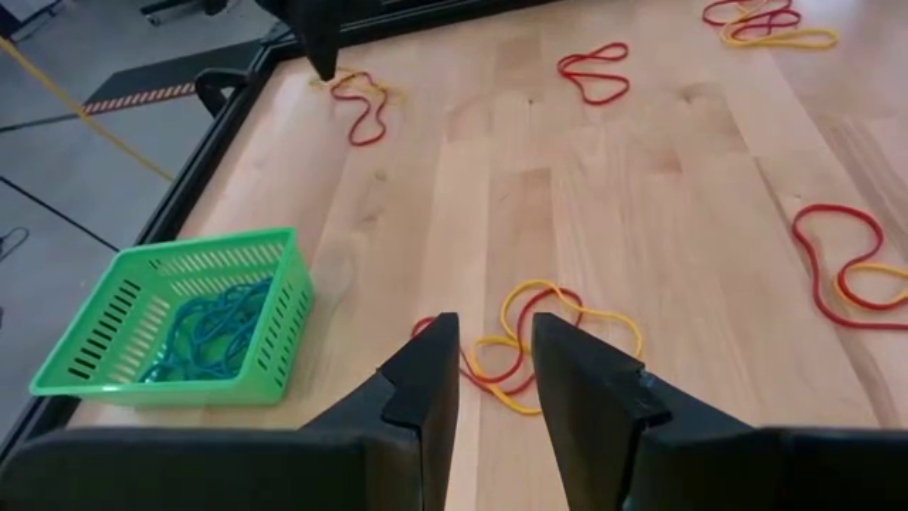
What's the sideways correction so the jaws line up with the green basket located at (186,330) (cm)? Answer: 21.7 to the left
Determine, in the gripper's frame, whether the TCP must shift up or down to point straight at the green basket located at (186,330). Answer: down
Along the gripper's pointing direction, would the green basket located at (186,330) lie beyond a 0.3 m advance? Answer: no
